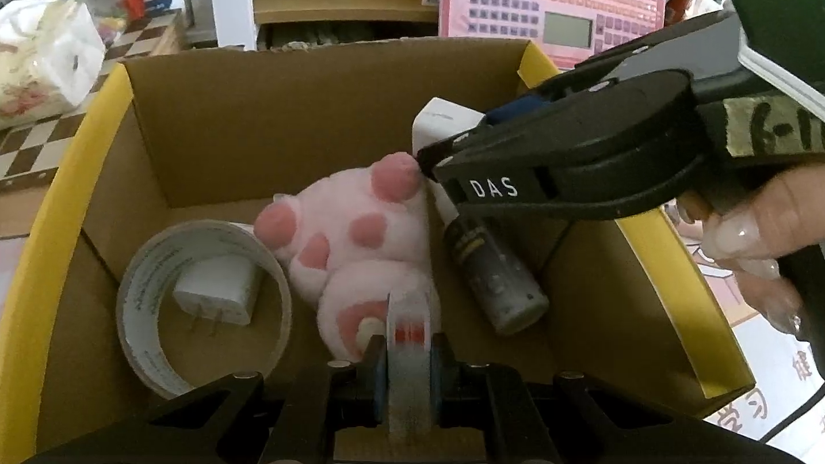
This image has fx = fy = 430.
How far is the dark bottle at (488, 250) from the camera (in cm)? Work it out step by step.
Actual span ≈ 2.9 cm
Opposite edges: (460, 268), (504, 240)
Apparent span = √((504 − 460)² + (268 − 240)²) = 52 px
Depth = focal length × actual span / apparent span = 430 × 2.9 / 52 = 24.0 cm
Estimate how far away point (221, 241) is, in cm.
19.0
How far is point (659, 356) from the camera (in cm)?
14.5
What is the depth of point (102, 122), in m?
0.16
